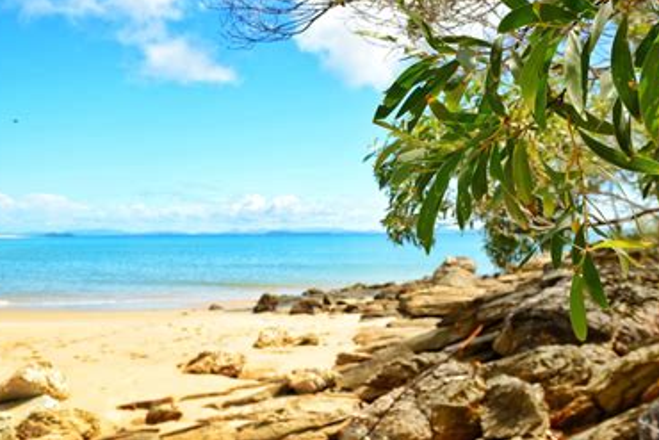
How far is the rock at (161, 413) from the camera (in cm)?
513.7
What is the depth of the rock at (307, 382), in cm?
520.5
